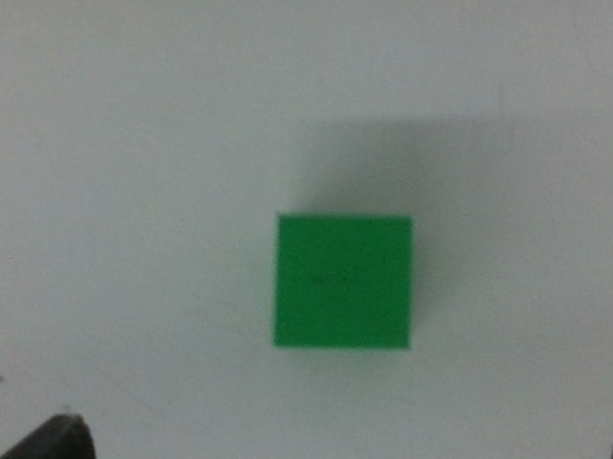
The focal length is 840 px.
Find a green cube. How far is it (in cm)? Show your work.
Position in the image: (343, 271)
Edges: (277, 280), (411, 283)
Apparent span = sqrt((411 - 277)^2 + (283 - 280)^2) = 134 px
Actual span: about 4.8 cm
Depth = focal length * actual span / apparent span = 840 * 4.8 / 134 = 30.1 cm
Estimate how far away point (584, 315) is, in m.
0.349
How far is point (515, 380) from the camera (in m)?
0.347
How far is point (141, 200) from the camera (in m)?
0.355
